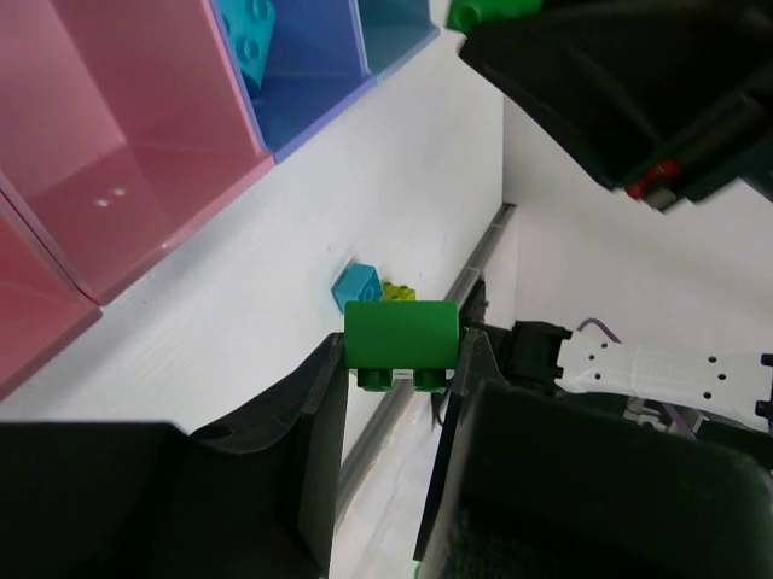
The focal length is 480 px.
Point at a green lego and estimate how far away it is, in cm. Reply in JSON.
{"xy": [390, 337], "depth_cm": 13.3}
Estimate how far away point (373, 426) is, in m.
0.471
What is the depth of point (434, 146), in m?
0.465
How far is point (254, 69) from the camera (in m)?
0.191
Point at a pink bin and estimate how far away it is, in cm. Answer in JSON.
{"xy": [129, 144], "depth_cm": 18.6}
